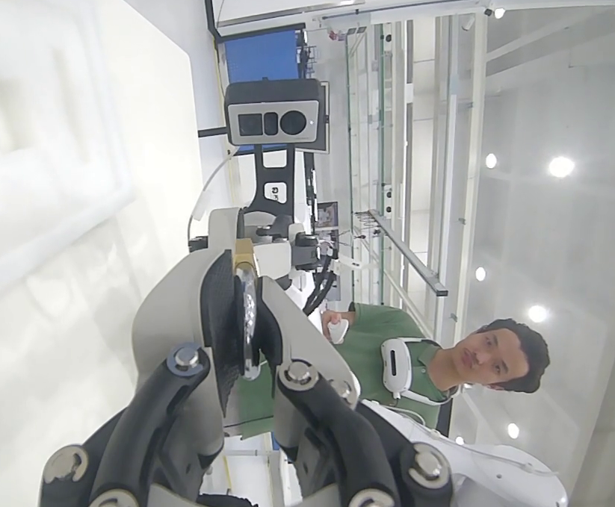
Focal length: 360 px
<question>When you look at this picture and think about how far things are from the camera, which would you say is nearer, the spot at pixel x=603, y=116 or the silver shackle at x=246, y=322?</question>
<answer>silver shackle at x=246, y=322</answer>
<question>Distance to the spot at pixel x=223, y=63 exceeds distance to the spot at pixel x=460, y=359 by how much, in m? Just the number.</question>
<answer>2.75</answer>
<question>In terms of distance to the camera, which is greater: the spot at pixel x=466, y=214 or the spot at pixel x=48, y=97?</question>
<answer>spot at pixel x=466, y=214</answer>
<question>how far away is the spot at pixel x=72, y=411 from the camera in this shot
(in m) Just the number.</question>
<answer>0.32</answer>
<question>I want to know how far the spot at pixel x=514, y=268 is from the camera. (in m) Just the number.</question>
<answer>4.42</answer>
